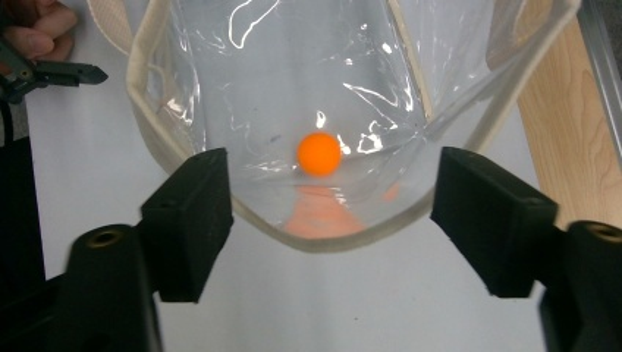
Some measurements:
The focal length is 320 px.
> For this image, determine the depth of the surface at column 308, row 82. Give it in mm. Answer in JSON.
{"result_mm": 322}
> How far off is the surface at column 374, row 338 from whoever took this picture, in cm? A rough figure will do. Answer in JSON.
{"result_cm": 30}
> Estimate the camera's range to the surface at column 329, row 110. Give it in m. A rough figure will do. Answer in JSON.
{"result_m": 0.32}
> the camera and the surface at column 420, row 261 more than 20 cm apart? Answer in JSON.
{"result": true}
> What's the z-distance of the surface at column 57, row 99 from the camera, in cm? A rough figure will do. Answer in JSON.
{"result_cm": 33}
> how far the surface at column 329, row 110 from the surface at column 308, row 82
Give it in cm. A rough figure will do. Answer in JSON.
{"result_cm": 4}
